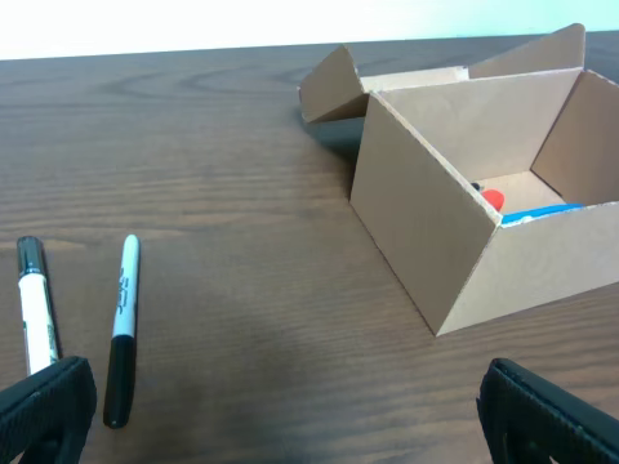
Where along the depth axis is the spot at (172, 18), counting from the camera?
53.2 cm
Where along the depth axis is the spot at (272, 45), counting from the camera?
58.6 cm
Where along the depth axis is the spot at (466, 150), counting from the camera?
36.4 cm
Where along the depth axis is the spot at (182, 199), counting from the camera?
34.1 cm
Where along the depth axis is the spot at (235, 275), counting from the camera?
28.9 cm
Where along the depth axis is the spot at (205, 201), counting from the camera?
34.1 cm
